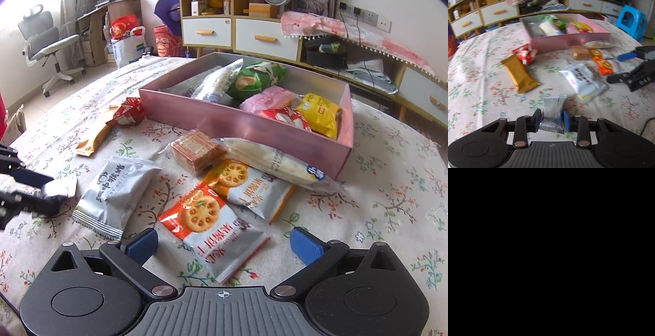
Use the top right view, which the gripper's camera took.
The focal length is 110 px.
What is the distance between the camera and the gold bar located at (519, 74)?
1: 201 millimeters
2: 384 millimeters
3: 105 millimeters
Answer: 1: 201 millimeters
What's the depth to the point at (519, 147)?
1: 55 millimeters
2: 19 millimeters
3: 96 millimeters
4: 32 millimeters
Answer: 1: 55 millimeters
Distance of the small silver packet located at (553, 113) from the lens?
1: 134 millimeters
2: 279 millimeters
Answer: 1: 134 millimeters
Estimate the extra distance from the camera to the red packet located at (526, 55) compared with the point at (550, 152).
1: 99 millimeters
2: 255 millimeters
3: 62 millimeters
4: 159 millimeters
Answer: 4: 159 millimeters
Looking at this photo, what's the depth of the floral tablecloth located at (480, 89)?
1: 852 millimeters
2: 191 millimeters
3: 403 millimeters
4: 1799 millimeters
Answer: 2: 191 millimeters
